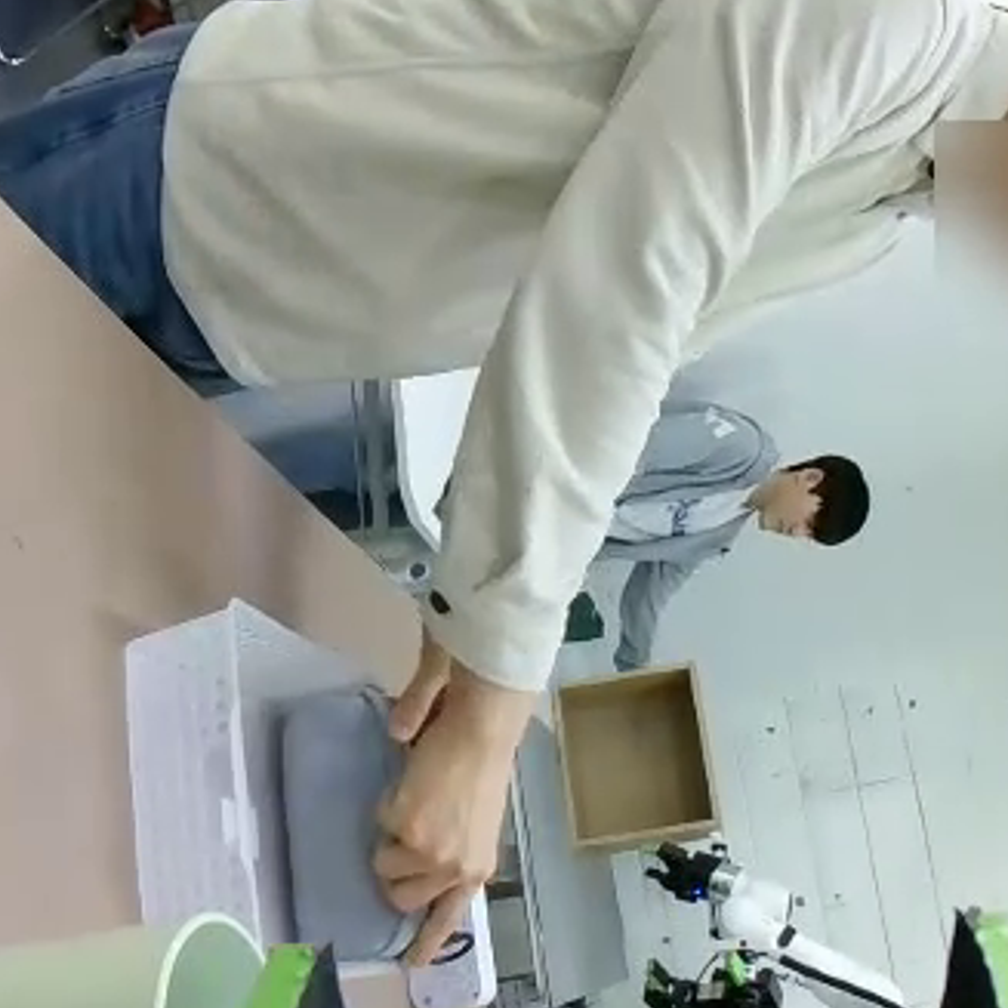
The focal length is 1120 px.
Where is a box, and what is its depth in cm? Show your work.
Location: (633, 729)
Edges: (565, 772), (708, 748)
Apparent span = sqrt((708 - 565)**2 + (772 - 748)**2) = 145 px
Actual span ~ 31.0 cm
Depth = focal length * actual span / apparent span = 1120 * 31.0 / 145 = 239.4 cm
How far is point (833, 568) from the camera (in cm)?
367.2
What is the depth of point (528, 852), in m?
2.01
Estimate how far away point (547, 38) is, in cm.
64.5
